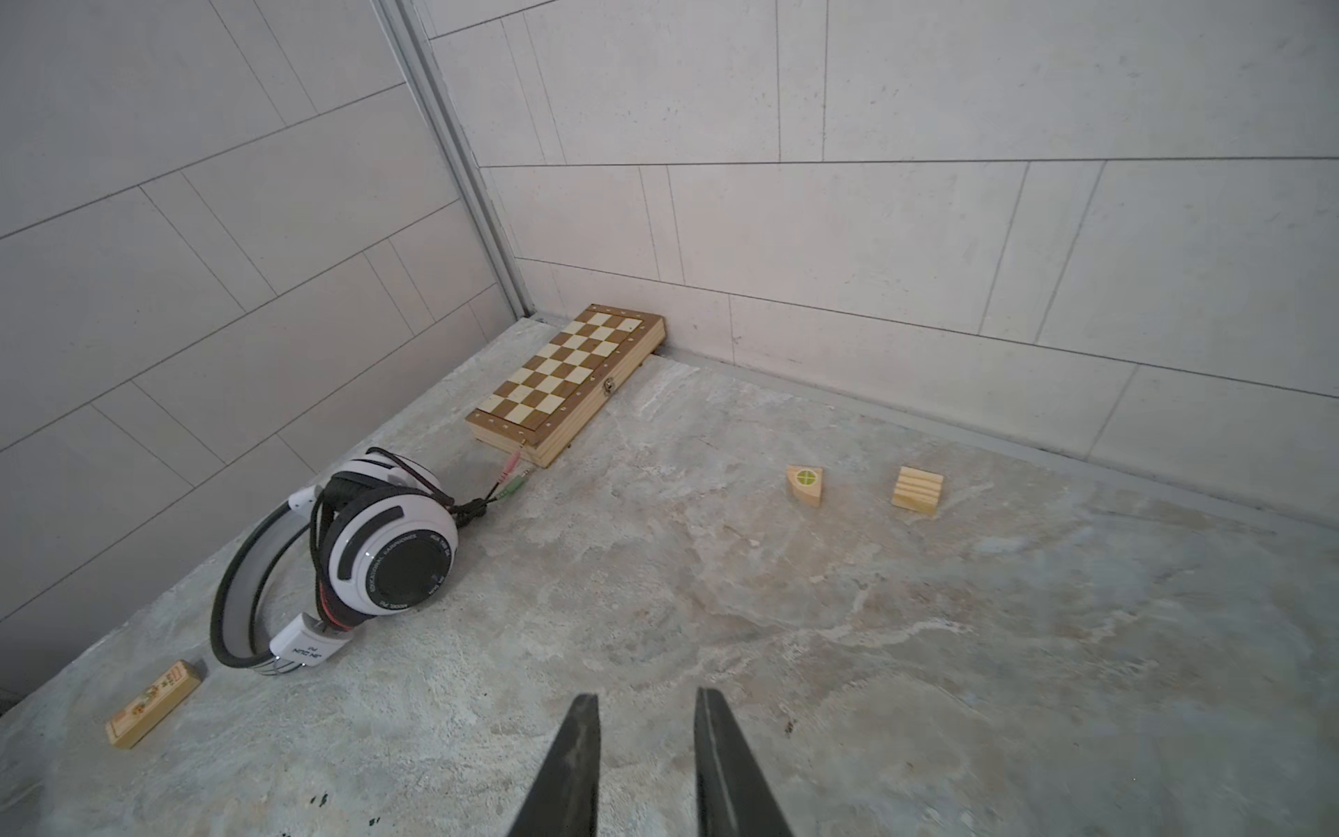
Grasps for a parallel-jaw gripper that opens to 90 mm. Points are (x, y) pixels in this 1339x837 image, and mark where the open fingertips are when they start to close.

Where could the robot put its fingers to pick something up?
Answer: [[881, 484], [951, 505]]

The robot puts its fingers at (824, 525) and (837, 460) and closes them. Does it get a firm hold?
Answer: No

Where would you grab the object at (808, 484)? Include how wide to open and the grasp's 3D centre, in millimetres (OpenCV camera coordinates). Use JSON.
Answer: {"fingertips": [[776, 488], [833, 490]], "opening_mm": 47, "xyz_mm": [136, 32, 403]}

